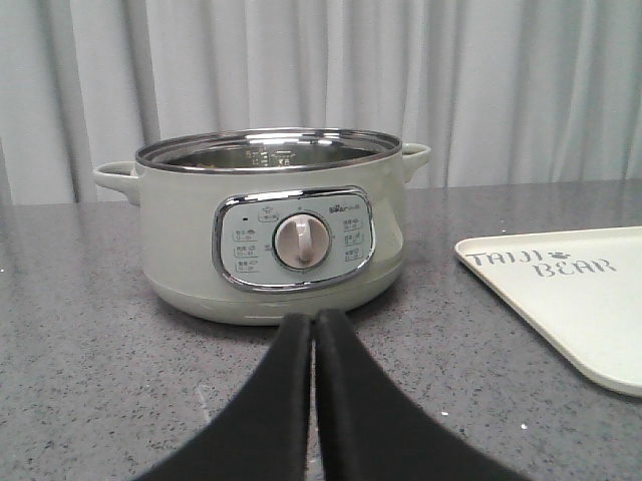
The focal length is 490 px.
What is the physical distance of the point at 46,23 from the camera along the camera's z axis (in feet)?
2.491

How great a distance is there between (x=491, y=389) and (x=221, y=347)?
192 millimetres

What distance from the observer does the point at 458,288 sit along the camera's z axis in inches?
18.19

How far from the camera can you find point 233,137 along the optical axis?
552mm

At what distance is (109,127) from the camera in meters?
0.785

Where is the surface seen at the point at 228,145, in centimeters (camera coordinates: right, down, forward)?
(-8.8, -8.1, 54.6)

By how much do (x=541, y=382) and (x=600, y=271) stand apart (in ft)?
0.680

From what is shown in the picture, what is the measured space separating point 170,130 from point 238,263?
1.642ft

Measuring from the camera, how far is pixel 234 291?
36.2 centimetres

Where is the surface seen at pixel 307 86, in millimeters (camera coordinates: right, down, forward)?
(-2, -214, 802)

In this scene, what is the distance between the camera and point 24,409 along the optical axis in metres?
0.316

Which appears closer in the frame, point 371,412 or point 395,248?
point 371,412

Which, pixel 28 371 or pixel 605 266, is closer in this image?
pixel 28 371

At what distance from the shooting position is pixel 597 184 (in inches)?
32.28

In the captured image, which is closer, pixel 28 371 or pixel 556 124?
pixel 28 371

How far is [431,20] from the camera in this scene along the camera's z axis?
77.5cm

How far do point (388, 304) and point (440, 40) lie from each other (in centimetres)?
51.9

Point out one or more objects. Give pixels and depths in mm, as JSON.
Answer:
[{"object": "pot", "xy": [276, 225], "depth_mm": 344}]
